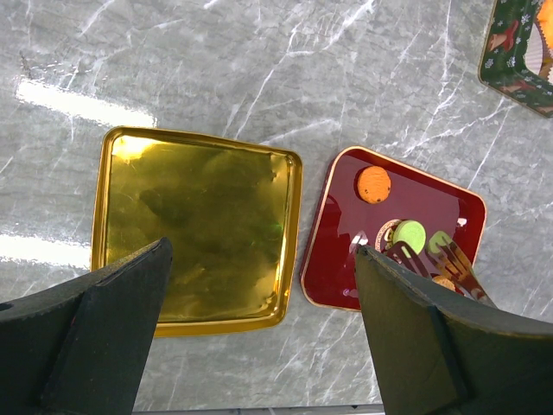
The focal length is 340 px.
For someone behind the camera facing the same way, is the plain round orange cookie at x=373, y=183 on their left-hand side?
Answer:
no
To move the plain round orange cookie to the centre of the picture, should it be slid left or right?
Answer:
left
